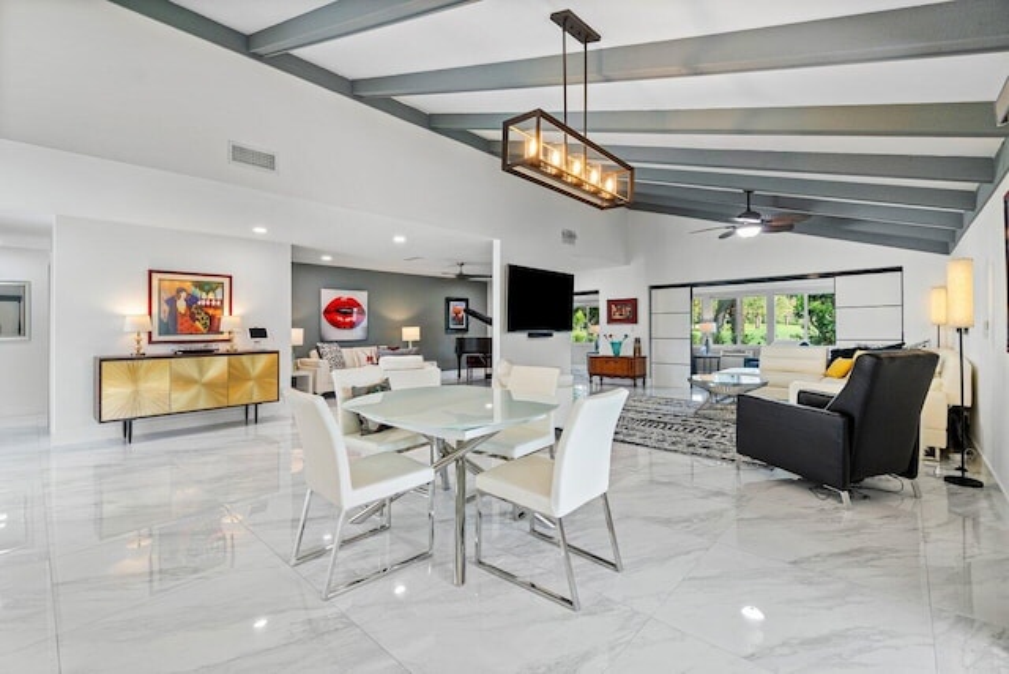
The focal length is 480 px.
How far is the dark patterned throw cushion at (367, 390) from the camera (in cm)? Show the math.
Opposite edges: (369, 384), (381, 432)
Physical size ≈ 33.2 cm
Apparent size = √((381 - 369)² + (432 - 384)²) = 49 px
Depth = focal length × physical size / apparent size = 480 × 33.2 / 49 = 325.2 cm
